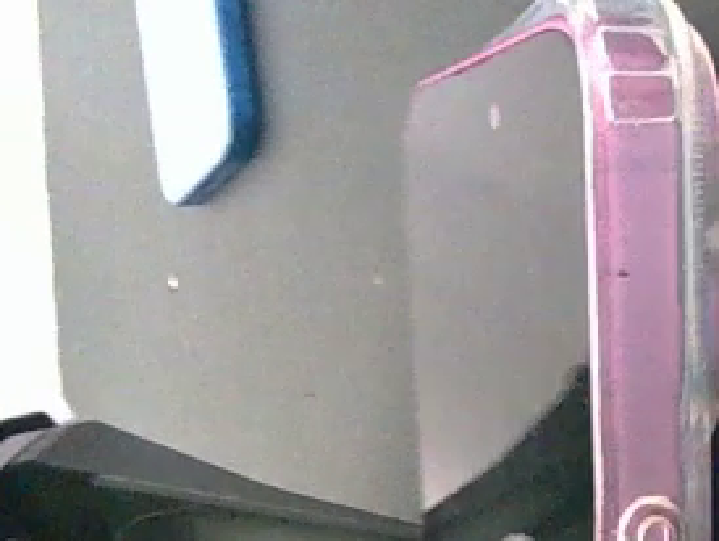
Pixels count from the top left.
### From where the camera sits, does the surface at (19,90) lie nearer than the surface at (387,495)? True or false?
False

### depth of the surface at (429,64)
0.184 m.

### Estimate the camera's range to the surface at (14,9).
About 0.615 m from the camera.

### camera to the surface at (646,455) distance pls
Maybe 0.084 m.

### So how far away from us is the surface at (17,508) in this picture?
That's 0.183 m.

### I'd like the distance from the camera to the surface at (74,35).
0.475 m, roughly.

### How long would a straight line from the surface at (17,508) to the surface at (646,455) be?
~0.132 m

